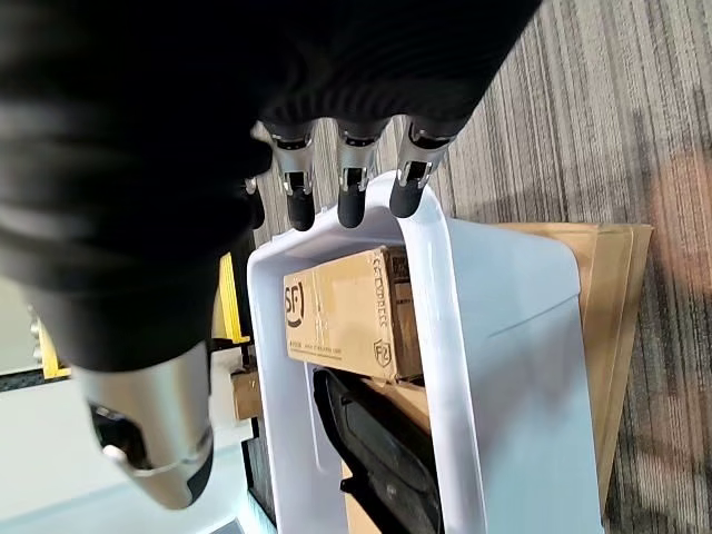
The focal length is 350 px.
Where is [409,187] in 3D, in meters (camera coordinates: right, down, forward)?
(0.029, -0.039, 0.142)

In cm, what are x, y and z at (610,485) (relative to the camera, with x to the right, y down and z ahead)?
(40.1, 29.8, 51.7)

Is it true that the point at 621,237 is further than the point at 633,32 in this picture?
No

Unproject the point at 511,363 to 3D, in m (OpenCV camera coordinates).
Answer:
(0.144, 0.066, 0.295)

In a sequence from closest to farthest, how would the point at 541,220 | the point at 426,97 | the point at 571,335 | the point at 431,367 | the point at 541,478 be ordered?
the point at 426,97 < the point at 431,367 < the point at 541,478 < the point at 571,335 < the point at 541,220

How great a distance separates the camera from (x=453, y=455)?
0.216 m

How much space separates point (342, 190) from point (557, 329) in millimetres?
302

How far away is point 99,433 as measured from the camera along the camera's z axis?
71 millimetres

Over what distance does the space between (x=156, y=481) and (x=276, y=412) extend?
1.527 feet

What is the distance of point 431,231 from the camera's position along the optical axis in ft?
0.707

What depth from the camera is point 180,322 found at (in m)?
0.065

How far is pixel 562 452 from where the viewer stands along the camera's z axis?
1.118 feet

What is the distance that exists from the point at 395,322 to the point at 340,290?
0.082 meters

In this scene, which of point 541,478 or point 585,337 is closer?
point 541,478

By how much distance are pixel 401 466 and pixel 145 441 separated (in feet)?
1.084

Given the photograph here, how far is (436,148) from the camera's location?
4.58 inches

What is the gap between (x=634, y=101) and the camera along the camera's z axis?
17.63 inches

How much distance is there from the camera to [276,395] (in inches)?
20.49

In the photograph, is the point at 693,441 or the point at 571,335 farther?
the point at 693,441

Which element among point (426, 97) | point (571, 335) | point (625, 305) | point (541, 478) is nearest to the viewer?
point (426, 97)

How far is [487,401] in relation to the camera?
10.72 inches

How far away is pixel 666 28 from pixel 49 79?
632 mm

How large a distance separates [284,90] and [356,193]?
0.311ft
